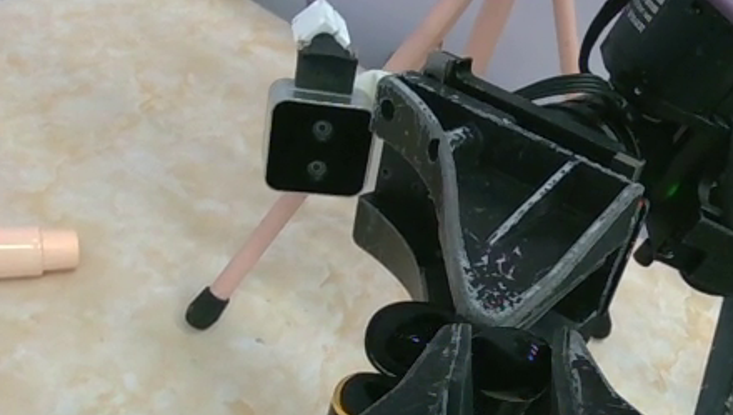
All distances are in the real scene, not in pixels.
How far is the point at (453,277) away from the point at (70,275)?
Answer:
380 mm
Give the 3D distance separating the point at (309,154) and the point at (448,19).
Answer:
181 mm
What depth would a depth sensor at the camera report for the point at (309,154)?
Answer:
304 mm
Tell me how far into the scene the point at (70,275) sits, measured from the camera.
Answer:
503 mm
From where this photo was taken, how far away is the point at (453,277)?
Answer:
187 mm
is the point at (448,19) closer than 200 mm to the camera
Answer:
no
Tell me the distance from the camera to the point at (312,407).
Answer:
470 mm
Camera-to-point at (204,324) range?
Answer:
492 mm
